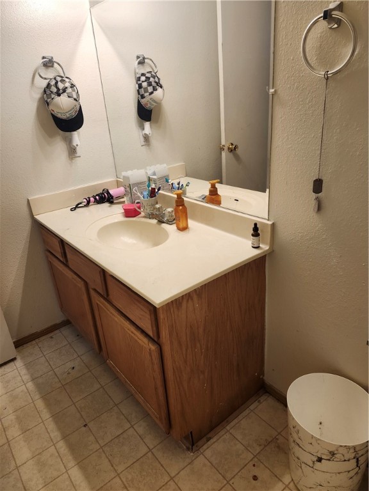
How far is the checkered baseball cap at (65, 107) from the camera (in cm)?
174.2
